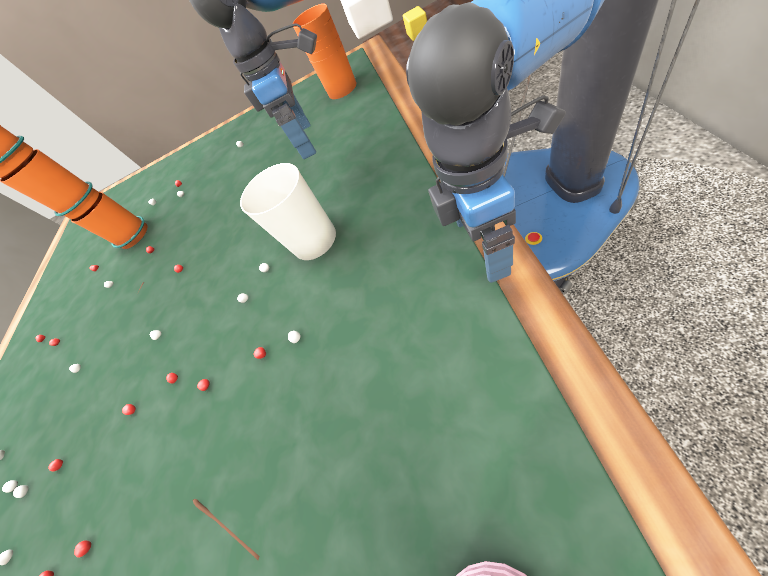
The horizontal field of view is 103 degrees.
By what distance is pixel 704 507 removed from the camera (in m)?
0.26

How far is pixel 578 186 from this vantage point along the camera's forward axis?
916 millimetres

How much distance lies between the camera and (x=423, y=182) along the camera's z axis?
54.9cm

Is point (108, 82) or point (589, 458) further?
point (108, 82)

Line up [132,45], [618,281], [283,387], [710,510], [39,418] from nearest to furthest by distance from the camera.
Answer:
[710,510] → [283,387] → [39,418] → [618,281] → [132,45]

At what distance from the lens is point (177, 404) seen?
49.8cm

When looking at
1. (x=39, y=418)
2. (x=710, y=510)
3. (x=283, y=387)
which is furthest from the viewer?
(x=39, y=418)

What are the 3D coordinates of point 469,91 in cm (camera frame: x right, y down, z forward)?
(5.9, -13.7, 21.4)

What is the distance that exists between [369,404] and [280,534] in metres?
0.17

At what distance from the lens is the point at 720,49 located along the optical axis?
1069 mm

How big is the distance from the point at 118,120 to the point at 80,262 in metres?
1.51

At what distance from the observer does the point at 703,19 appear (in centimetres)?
108.1

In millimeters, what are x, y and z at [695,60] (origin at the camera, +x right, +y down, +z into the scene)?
(1170, -855, 1158)

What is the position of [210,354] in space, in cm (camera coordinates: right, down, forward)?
(-29.6, 11.3, 52.6)

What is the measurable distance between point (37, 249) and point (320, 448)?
351.2 centimetres

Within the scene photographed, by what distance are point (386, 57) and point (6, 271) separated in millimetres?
3177

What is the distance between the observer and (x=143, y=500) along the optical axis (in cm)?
43.6

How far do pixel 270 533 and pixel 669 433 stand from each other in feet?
3.39

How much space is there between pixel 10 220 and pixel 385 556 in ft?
12.14

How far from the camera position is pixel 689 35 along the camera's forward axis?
1.14 metres

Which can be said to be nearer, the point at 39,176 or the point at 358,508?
the point at 358,508

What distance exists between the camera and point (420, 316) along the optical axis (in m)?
0.43

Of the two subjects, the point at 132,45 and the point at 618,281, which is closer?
the point at 618,281
